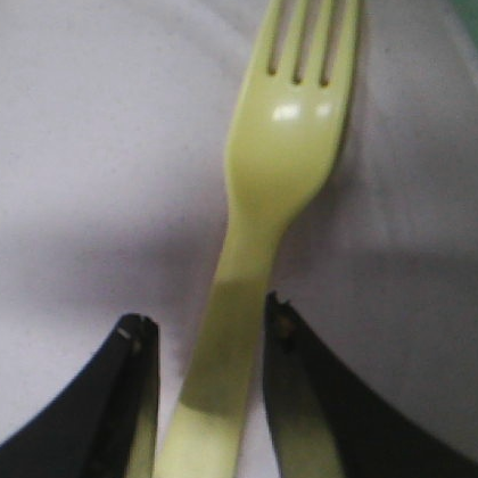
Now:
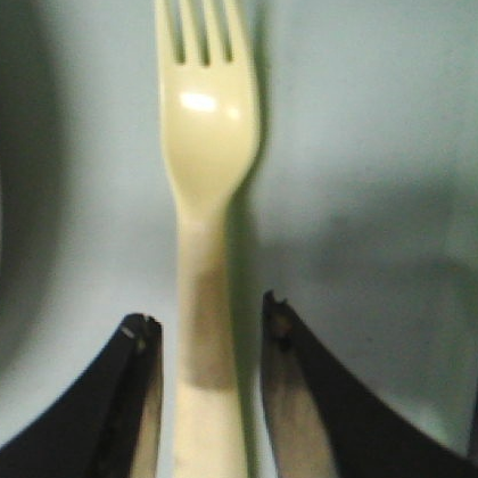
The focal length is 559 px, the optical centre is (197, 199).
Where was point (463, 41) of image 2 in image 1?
out of view
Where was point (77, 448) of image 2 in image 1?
on the gripper
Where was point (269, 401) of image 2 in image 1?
on the gripper
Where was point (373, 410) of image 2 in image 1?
on the gripper
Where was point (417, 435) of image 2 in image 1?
on the gripper
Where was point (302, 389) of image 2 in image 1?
on the gripper
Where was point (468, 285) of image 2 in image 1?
out of view
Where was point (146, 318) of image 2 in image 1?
on the gripper
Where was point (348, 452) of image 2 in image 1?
on the gripper
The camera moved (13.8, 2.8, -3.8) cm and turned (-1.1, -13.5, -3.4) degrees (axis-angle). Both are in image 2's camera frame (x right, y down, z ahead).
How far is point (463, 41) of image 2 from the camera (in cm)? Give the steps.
Same point in image 1: out of view, so can't triangulate
Estimated depth ≈ 11.7 cm
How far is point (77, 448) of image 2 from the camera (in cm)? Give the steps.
Same point in image 1: it moves with the camera, so can't triangulate
Estimated depth ≈ 6.8 cm
